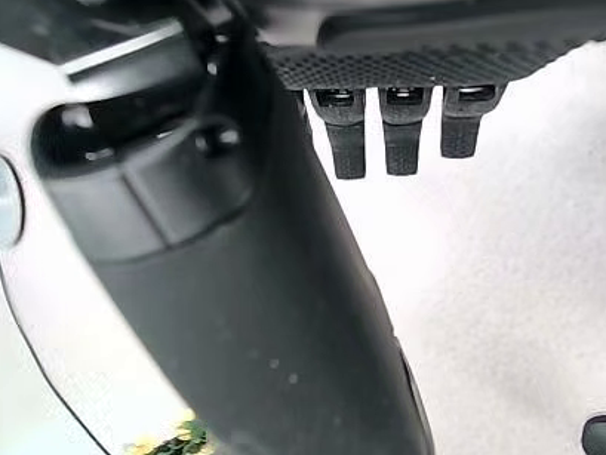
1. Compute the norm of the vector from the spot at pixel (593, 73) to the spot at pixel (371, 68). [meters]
~0.482 m
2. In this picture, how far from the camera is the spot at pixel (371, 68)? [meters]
~0.080 m
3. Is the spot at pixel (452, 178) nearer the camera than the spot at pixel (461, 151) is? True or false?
false
